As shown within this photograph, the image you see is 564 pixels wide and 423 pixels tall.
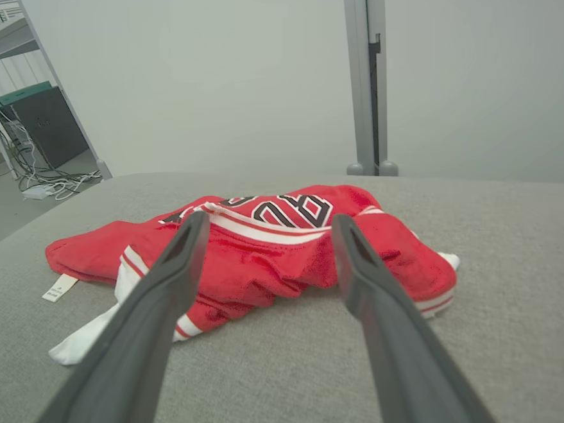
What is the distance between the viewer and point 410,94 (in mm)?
607

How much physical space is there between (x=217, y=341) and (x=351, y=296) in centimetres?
17.8

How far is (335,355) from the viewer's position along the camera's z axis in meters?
0.209

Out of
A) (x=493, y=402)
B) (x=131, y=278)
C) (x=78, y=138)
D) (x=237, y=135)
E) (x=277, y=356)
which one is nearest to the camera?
(x=493, y=402)

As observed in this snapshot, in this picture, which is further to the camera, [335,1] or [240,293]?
[335,1]

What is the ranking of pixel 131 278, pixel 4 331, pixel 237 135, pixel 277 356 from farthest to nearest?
1. pixel 237 135
2. pixel 4 331
3. pixel 131 278
4. pixel 277 356

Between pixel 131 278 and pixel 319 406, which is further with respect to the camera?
pixel 131 278

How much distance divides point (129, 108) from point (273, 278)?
921 mm

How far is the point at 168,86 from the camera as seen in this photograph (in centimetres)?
83.0

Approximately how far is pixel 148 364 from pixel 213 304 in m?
0.177

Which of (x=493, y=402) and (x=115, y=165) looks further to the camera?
(x=115, y=165)

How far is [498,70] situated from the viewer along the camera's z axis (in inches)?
20.71

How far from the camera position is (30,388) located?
23.8 cm

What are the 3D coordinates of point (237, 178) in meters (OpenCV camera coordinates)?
(-0.073, -0.054, 0.507)

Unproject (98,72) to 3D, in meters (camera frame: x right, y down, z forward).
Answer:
(-0.550, -0.417, 0.910)

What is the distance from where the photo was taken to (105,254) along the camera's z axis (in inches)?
11.99

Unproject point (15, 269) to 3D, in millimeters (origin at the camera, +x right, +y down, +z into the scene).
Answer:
(-339, 75, 385)

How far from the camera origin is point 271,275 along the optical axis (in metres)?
0.232

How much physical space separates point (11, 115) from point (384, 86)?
2.227m

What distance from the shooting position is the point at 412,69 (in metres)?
0.581

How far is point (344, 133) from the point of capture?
69.8 centimetres

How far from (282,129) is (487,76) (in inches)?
16.51

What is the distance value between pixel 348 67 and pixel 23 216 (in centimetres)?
172.0
